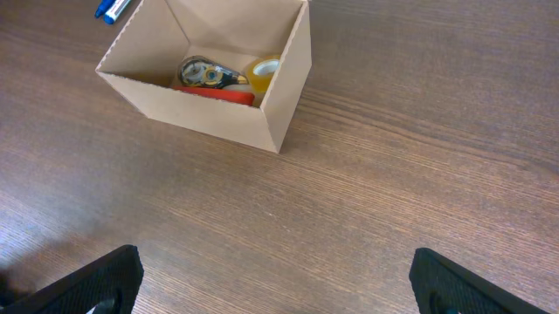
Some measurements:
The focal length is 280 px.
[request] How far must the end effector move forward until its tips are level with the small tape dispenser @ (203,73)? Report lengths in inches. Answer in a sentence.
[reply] The approach-axis offset between the TCP and the small tape dispenser @ (203,73) is 12.7in.
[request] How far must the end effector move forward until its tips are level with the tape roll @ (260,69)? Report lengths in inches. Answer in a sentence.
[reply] The approach-axis offset between the TCP and the tape roll @ (260,69) is 12.0in.
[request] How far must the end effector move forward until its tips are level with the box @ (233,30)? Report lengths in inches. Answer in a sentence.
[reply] The approach-axis offset between the TCP and the box @ (233,30) is 12.8in.
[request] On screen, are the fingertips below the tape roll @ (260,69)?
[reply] Yes.
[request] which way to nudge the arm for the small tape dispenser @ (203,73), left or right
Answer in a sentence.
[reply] With respect to the fingers, the small tape dispenser @ (203,73) is located on the left.
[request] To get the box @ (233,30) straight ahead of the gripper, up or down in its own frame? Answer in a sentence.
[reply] In the gripper's own frame, pointing straight at the box @ (233,30) requires the gripper to move up.
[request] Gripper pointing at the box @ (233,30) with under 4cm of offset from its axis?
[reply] No
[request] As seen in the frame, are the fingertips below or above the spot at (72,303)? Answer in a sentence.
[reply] In the frame, the fingertips are above the spot at (72,303).
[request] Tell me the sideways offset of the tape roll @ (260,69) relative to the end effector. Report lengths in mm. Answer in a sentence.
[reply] I need to move sideways to line up with the tape roll @ (260,69), and the move is 23mm left.
